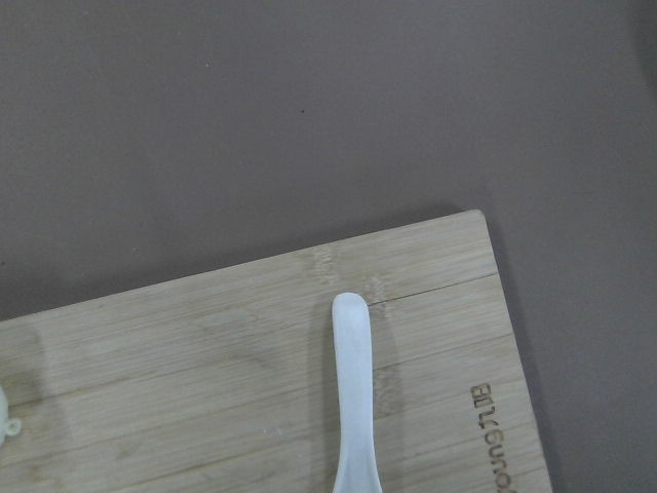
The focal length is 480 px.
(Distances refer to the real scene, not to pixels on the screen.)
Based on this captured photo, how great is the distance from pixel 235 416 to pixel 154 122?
14.9 centimetres

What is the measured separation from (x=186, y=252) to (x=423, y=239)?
11.8 cm

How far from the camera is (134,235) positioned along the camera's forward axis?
9.31 inches

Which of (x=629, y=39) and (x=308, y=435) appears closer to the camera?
(x=308, y=435)

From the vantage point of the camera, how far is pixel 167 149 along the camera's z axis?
0.785 ft

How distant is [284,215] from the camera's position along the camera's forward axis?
0.799 ft

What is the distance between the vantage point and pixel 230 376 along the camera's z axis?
0.733 feet

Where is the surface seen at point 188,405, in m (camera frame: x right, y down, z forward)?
(-0.065, 0.072, 0.221)

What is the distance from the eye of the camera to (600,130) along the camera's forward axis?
26.0 centimetres

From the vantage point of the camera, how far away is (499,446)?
0.233 meters

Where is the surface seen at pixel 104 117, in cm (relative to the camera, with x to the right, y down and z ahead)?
(-11.2, -6.5, 23.7)

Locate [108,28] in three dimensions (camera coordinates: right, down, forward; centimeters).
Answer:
(-11.1, -11.1, 23.8)

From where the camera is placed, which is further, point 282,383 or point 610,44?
point 610,44

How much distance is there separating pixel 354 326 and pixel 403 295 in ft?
0.106

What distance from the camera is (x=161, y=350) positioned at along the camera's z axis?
22.1 centimetres

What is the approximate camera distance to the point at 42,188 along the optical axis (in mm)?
233

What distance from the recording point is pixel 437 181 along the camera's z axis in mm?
251

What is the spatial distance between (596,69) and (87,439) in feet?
1.050

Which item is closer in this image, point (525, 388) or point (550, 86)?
point (525, 388)

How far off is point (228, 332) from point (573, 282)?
0.182m

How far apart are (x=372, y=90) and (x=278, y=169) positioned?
0.211ft
